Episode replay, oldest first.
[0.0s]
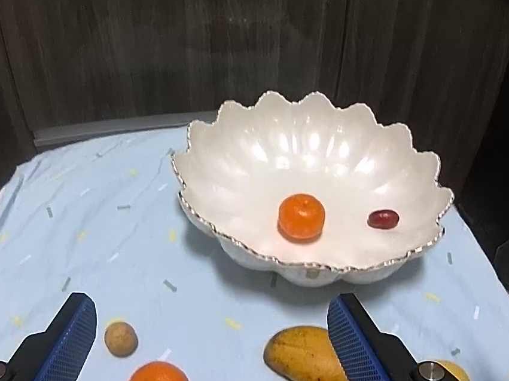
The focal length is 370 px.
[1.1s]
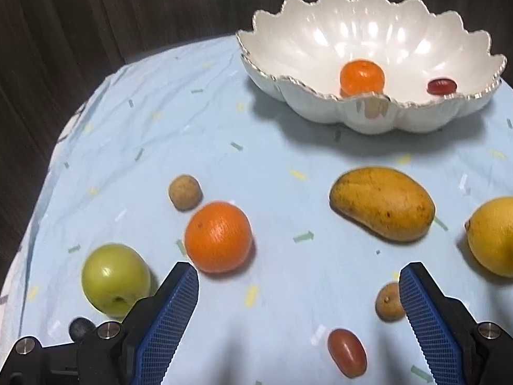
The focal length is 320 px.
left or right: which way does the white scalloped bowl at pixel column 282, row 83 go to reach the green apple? Left
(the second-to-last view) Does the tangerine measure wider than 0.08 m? No
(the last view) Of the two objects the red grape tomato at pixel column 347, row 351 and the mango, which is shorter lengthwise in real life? The red grape tomato
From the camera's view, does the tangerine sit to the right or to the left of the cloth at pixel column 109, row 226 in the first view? Right
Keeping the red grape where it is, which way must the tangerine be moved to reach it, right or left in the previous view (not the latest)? Right
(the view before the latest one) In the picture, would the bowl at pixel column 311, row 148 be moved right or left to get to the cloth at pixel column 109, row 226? Left
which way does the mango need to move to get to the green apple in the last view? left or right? Left
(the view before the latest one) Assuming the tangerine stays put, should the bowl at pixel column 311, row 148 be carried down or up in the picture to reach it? Down
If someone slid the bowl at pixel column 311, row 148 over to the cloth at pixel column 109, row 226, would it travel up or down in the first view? Down
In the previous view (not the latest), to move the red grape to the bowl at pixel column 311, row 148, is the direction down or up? Up
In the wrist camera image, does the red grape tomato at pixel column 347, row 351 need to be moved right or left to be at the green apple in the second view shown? Left
